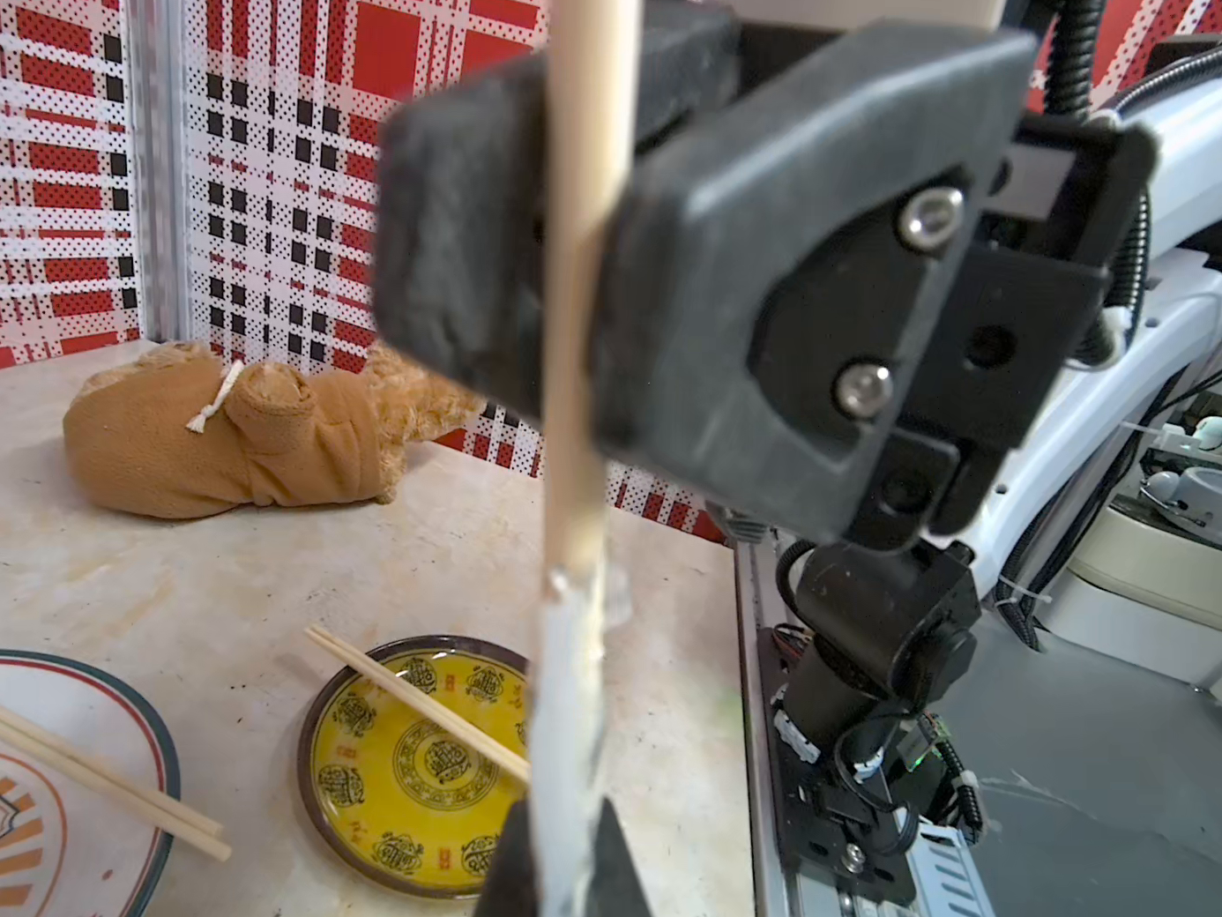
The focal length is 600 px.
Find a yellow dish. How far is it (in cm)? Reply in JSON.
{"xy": [398, 823], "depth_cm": 28.1}
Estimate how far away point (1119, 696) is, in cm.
55.3
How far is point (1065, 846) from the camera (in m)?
0.379
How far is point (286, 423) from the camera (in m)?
0.399
